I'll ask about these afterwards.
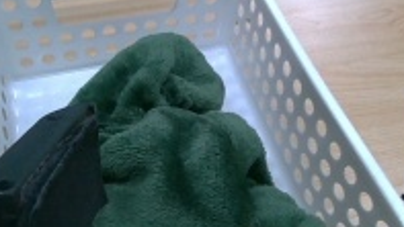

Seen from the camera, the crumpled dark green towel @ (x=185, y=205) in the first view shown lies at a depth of 164 mm.
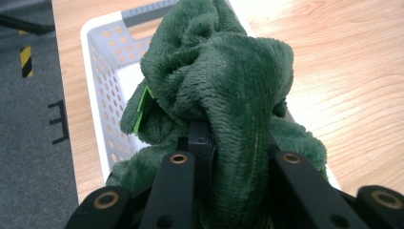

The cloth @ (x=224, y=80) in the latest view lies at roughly 71 mm from the camera.
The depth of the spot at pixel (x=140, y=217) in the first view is 162 mm.
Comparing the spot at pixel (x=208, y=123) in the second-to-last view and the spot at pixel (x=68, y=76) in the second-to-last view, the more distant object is the spot at pixel (x=68, y=76) in the second-to-last view.
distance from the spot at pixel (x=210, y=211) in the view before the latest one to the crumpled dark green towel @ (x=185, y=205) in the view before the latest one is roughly 9 mm
